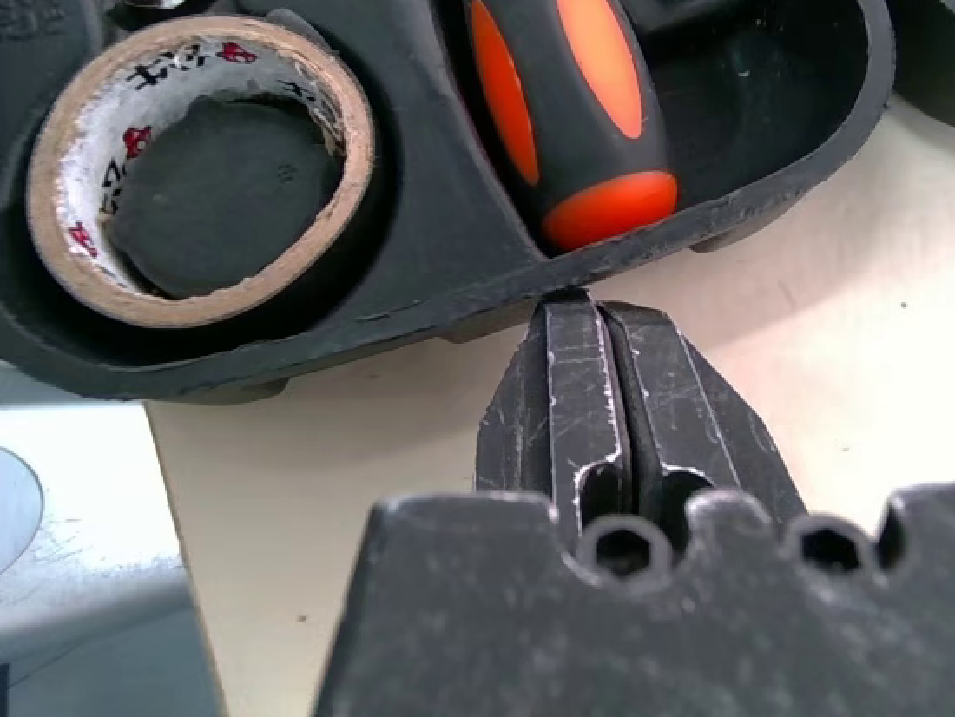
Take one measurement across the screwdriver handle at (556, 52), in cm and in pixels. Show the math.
Physical size ≈ 2.6 cm
Opposite edges: (477, 77), (633, 29)
Size in pixels = √((633 - 477)² + (77 - 29)²) = 163 px
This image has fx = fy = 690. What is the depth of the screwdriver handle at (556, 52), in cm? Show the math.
Distance from the camera = focal length × physical size / size in pixels = 690 × 2.6 / 163 = 11.0 cm
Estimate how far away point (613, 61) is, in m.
0.105
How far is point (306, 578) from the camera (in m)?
0.113
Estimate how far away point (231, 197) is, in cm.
11.0
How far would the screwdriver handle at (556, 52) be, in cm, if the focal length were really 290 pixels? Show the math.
Distance from the camera = focal length × physical size / size in pixels = 290 × 2.6 / 163 = 4.6 cm
